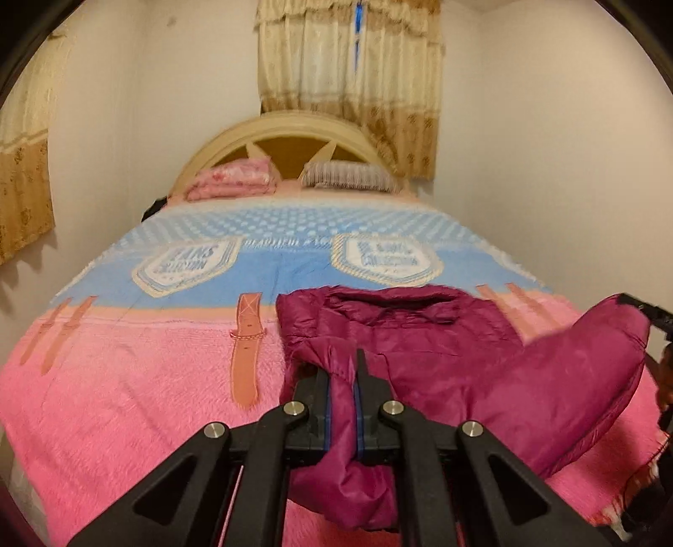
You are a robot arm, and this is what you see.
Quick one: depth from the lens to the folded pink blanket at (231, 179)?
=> 1.35 meters.
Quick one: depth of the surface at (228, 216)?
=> 1.01 meters.
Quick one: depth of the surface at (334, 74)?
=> 1.42 meters.
